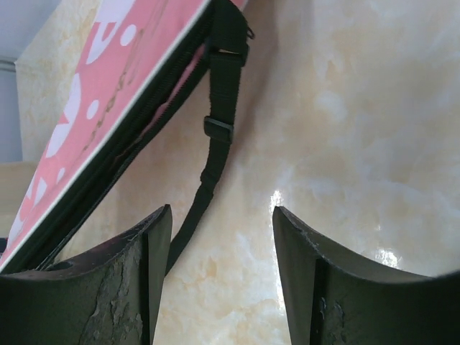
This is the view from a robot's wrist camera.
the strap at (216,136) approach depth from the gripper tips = 0.077 metres
